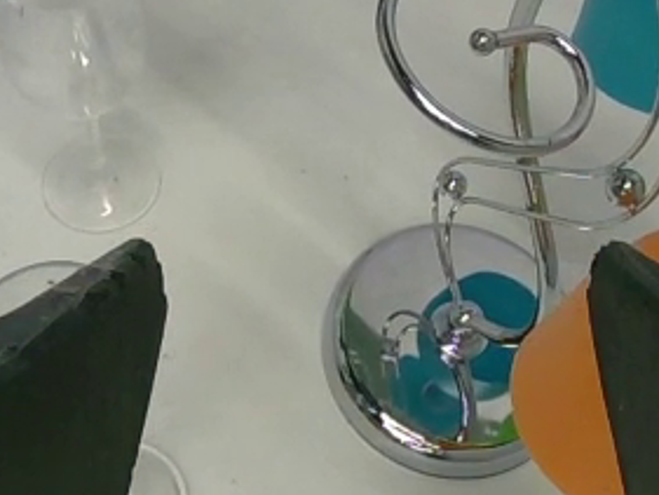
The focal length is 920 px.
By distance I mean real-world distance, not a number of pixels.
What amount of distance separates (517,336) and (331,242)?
12.3 centimetres

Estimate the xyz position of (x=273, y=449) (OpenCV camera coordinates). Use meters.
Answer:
(-0.028, 0.104, 0.490)

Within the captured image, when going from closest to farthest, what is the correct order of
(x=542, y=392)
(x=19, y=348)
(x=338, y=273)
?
(x=19, y=348) < (x=542, y=392) < (x=338, y=273)

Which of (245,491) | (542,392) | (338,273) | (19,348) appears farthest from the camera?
(338,273)

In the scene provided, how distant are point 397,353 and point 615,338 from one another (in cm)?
37.0

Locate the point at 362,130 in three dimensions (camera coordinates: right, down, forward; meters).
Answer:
(0.022, -0.077, 0.595)

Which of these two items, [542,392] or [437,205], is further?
[437,205]

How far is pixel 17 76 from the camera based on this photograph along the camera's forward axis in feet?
1.445

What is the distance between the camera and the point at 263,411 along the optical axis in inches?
19.67

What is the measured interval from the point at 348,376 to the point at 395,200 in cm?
12.5

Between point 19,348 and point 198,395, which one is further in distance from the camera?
point 198,395

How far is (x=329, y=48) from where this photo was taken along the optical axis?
62.7cm

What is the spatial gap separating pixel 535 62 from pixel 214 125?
0.234m

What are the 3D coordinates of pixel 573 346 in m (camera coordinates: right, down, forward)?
(0.078, 0.031, 0.293)

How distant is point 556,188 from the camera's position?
585 mm

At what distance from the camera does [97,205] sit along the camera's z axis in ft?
1.806

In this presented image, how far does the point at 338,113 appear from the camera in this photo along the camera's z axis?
0.600 metres

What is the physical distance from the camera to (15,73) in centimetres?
44.0

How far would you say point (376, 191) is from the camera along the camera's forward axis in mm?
573

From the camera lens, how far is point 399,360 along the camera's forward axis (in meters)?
0.501

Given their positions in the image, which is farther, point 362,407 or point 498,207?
point 498,207

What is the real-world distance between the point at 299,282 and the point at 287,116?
121 millimetres

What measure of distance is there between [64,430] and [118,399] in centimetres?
2.0
